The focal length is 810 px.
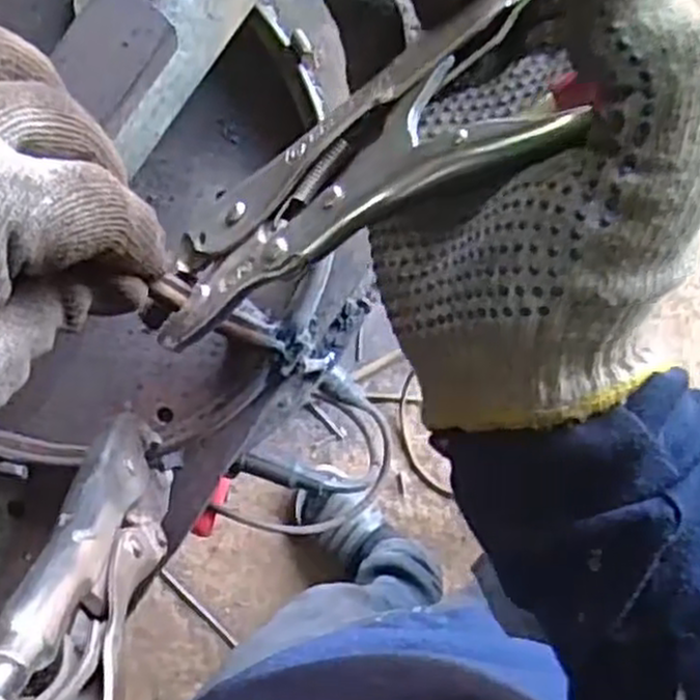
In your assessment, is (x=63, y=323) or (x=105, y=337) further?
(x=105, y=337)

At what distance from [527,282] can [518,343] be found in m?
0.017

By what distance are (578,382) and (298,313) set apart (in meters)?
0.151

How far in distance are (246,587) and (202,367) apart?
35.93 inches

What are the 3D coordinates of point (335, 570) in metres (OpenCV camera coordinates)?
(-0.021, 0.323, 1.190)

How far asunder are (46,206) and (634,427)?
6.26 inches

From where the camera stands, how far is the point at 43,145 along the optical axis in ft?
0.705

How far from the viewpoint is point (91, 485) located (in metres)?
0.258

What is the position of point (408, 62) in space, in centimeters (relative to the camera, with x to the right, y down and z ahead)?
(1.8, -9.1, 25.7)

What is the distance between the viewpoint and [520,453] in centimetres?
22.8

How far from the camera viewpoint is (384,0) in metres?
0.261

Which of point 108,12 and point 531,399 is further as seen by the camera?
point 108,12

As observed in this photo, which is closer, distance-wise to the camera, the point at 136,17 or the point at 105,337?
the point at 136,17

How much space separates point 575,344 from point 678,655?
88 millimetres

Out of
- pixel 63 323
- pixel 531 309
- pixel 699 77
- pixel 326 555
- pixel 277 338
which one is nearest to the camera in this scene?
pixel 699 77

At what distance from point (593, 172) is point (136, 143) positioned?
19.7 centimetres

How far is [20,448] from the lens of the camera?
346mm

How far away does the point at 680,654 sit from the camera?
0.709 ft

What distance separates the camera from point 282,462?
812 millimetres

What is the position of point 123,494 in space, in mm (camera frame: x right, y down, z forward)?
(-76, 49, 274)

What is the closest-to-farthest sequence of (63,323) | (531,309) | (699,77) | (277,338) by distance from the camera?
(699,77)
(531,309)
(63,323)
(277,338)

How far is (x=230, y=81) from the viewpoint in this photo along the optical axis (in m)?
0.355

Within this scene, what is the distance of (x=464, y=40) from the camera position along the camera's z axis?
0.828 ft
